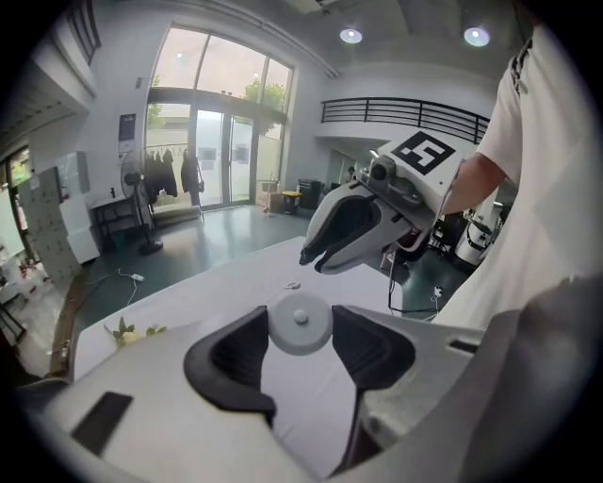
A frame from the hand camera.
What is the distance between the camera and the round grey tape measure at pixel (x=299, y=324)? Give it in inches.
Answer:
It's roughly 3in from the lens.
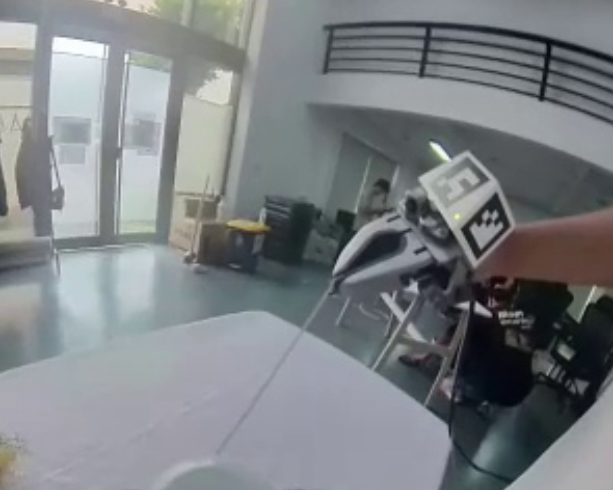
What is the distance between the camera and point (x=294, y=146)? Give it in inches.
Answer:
It's roughly 214in from the lens.
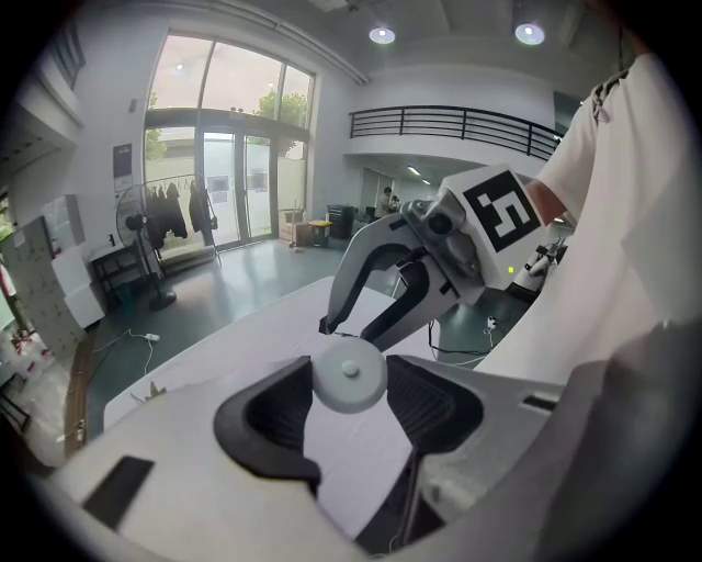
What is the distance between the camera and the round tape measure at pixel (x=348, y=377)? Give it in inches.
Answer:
It's roughly 3in from the lens.
